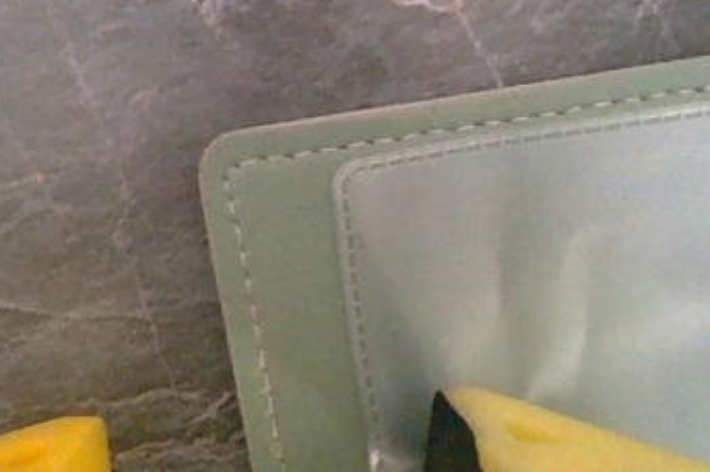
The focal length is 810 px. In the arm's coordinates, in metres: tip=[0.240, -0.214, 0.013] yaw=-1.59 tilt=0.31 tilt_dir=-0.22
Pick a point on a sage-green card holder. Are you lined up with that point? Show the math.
Sage-green card holder: pixel (661, 252)
Going straight down, the gripper lands at: (267, 424)
Offset right in the picture ≈ 0.046 m
Offset up in the picture ≈ 0.020 m
Picture right, in the arm's axes = (cos(yaw), sin(yaw)) = (cos(-1.59), sin(-1.59)) = (-0.019, -1.000)
Picture up, in the arm's axes = (-sin(yaw), cos(yaw)) = (1.000, -0.019)
Move = offset right * picture right + offset up * picture up = 0.046 * (-0.019, -1.000) + 0.020 * (1.000, -0.019) = (0.019, -0.046) m
Target = tip + move = (0.240, -0.214) + (0.019, -0.046) = (0.259, -0.260) m
Distance to move = sqrt(0.019^2 + (-0.046)^2) = 0.050 m
Lined up (within 0.02 m)? 0.050 >= 0.02, so no
